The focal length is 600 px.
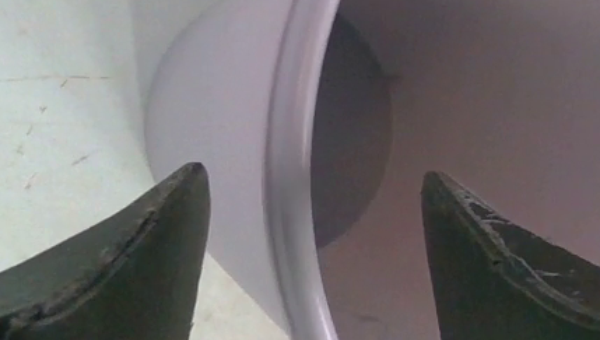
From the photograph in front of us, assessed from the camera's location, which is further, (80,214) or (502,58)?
(80,214)

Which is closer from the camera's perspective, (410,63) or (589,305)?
(589,305)

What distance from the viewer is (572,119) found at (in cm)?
32.0

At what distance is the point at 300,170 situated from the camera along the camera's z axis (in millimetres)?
140

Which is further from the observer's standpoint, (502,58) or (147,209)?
(502,58)

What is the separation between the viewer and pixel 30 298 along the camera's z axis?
0.075 m

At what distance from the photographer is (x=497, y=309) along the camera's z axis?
88mm

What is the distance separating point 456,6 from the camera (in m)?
0.348

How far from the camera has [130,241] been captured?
0.099 meters

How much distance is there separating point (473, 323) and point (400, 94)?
0.379 m

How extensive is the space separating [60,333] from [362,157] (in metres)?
0.403

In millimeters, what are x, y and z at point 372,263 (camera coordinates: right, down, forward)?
(53, 67, 440)

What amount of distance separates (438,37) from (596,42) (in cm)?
11.0

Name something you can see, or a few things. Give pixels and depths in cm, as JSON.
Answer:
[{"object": "bin", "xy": [560, 55], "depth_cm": 31.4}]

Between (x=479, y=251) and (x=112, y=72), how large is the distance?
12.73 inches

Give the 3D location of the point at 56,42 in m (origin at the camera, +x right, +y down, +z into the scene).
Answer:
(-0.146, -0.077, 0.359)

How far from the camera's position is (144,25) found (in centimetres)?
38.0

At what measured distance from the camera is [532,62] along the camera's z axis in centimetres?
33.3
